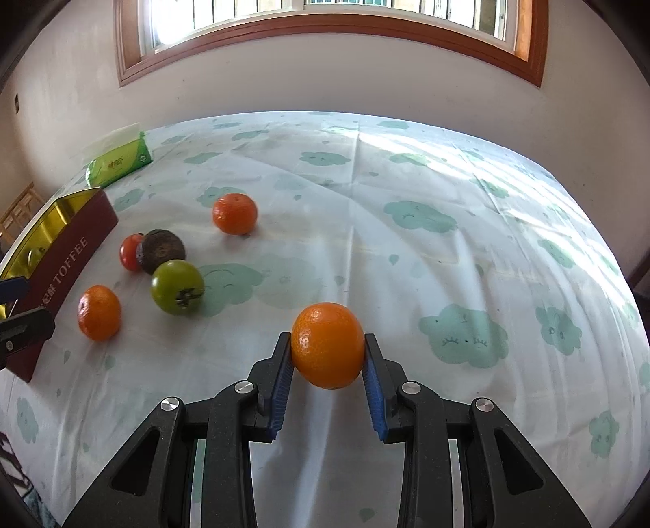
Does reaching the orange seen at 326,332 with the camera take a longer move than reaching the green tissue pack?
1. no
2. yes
1. no

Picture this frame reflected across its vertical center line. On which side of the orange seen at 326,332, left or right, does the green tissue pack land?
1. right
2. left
1. right

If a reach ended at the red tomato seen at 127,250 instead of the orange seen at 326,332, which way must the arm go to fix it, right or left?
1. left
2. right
2. right

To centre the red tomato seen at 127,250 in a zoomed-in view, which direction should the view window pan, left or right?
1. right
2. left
2. left

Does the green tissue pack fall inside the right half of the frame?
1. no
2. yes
1. no

